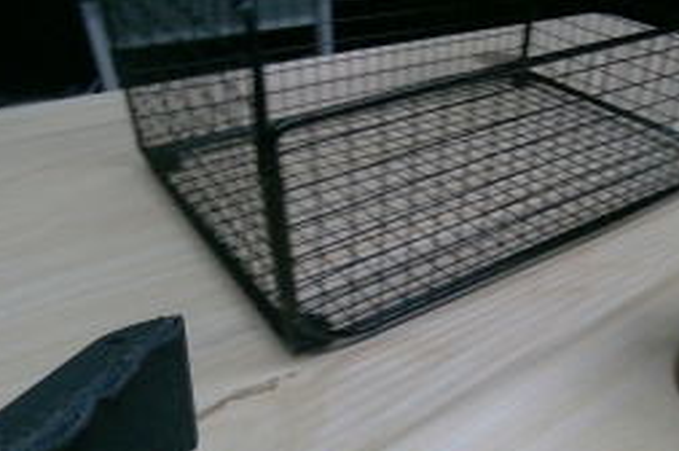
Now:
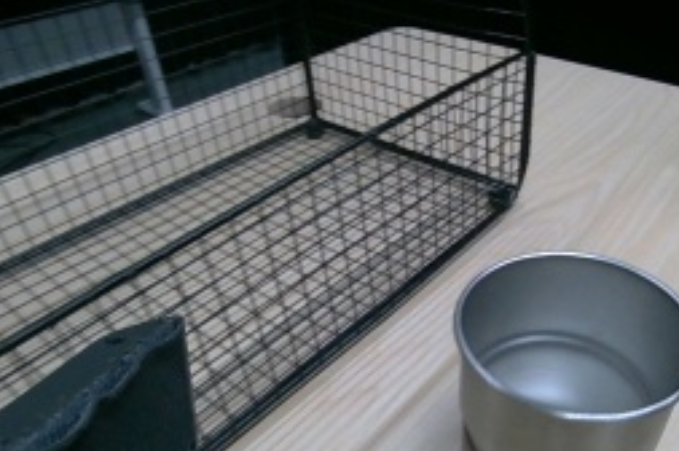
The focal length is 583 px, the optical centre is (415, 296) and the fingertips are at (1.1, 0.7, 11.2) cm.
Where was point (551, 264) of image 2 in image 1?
out of view
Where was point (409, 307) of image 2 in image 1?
[615, 233]
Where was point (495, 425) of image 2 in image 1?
out of view
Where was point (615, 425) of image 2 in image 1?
out of view
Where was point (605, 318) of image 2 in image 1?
out of view
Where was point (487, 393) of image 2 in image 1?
out of view
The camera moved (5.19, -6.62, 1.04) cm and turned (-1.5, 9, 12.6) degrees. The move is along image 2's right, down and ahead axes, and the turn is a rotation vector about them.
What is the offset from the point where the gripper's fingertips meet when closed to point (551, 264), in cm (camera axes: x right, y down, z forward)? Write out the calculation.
In image 1: out of view, so can't triangulate
Depth by eye ~ 21.7 cm
Right of the camera = (x - centre x) * depth / focal length = (551 - 415) * 21.7 / 583 = 5.1 cm
Down from the camera = (y - centre y) * depth / focal length = (264 - 296) * 21.7 / 583 = -1.2 cm
Offset = (right, down, depth) - fingertips = (5.1, -1.2, 21.7) - (1.1, 0.7, 11.2) = (4.0, -1.9, 10.5) cm
Between the fingers? no
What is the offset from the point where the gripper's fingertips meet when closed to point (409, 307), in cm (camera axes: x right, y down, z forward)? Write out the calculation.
In image 1: (615, 233)
Lens distortion: small
Corrected for the turn = (615, 233) rotated by (1.5, -9, -12.6) degrees = (499, 189)
Shift in y = 189 - 307 = -118 px
Pixels from centre = 189 - 296 = -107 px
Depth = (focal length * move down - pixels from centre * move ahead) / shift = (583 * (-6.62) - (-107) * 1.04) / (-118) = (-3859.46 - (-111.28)) / (-118) = -3748.18 / (-118) = 31.8 cm
Right of the camera = (x - centre x) * depth / focal length = (409 - 415) * 31.8 / 583 = -0.3 cm
Down from the camera = (y - centre y) * depth / focal length = (307 - 296) * 31.8 / 583 = 0.6 cm
Offset = (right, down, depth) - fingertips = (-0.3, 0.6, 31.8) - (1.1, 0.7, 11.2) = (-1.4, -0.1, 20.6) cm
Between the fingers? no
